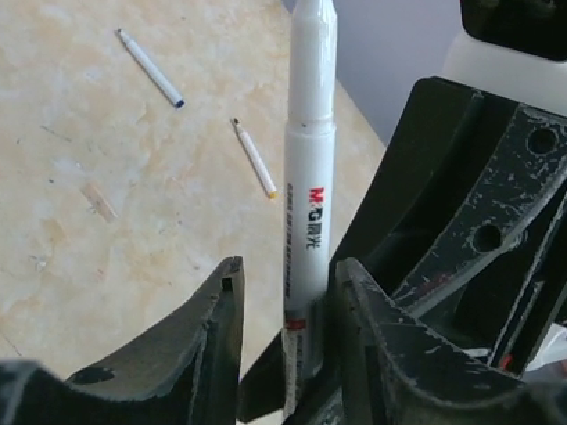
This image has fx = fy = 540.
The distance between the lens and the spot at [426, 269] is 0.153m.
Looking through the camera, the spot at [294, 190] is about 0.106m away.
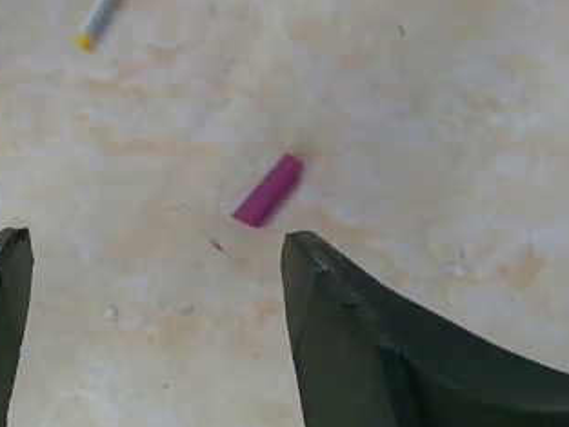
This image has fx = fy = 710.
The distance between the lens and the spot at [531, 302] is 0.318m.
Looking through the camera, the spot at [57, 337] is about 0.374m away.
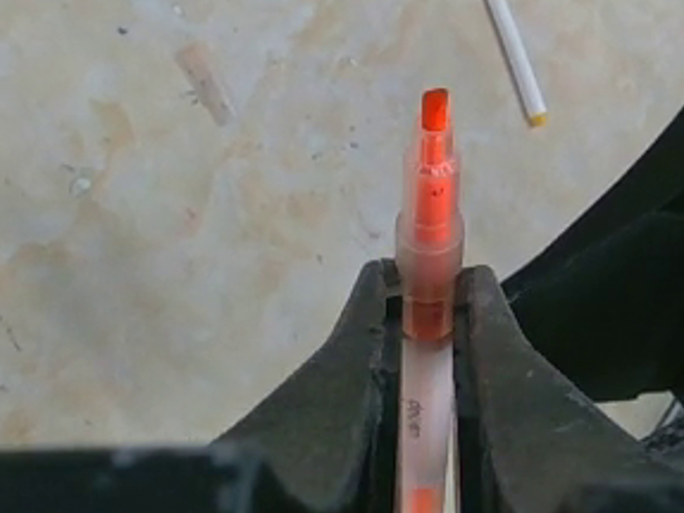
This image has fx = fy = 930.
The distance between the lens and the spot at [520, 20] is 0.483m.
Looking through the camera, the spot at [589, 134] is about 0.498m away.
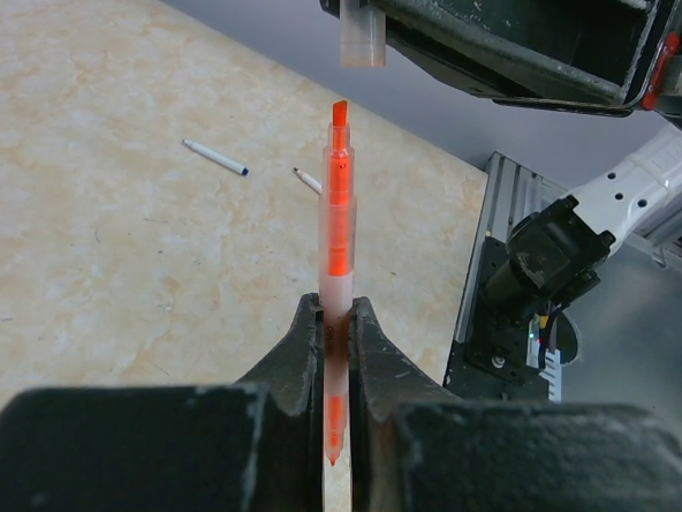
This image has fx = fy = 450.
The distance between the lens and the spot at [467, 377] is 0.460m.
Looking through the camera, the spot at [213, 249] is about 0.453m away.
